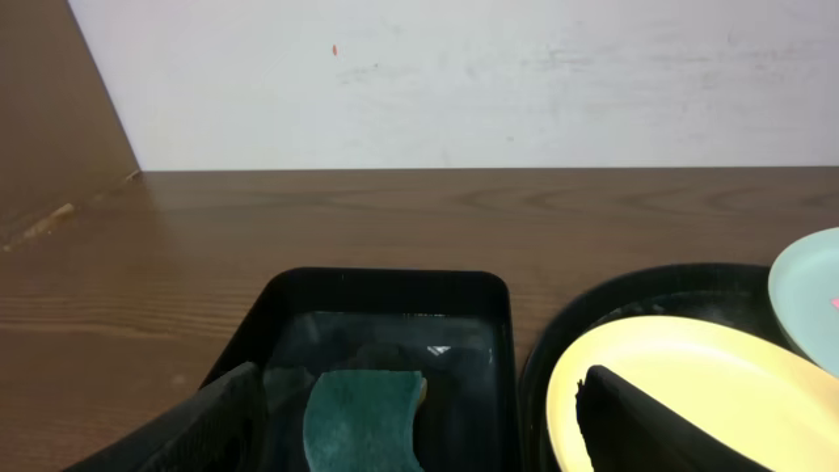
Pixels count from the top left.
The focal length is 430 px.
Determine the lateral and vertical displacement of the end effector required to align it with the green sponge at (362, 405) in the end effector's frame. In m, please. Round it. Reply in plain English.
To center the green sponge at (362, 405) on the tool axis, the gripper moves 0.03 m to the left and 0.13 m down.
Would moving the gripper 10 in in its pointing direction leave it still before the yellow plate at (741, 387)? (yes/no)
No
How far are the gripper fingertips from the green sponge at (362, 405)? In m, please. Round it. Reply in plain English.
From the fingertips, the distance to the green sponge at (362, 405) comes to 0.17 m.
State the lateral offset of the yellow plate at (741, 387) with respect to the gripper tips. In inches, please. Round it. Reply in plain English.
In the left-right direction, the yellow plate at (741, 387) is displaced from the claw by 8 in to the right.
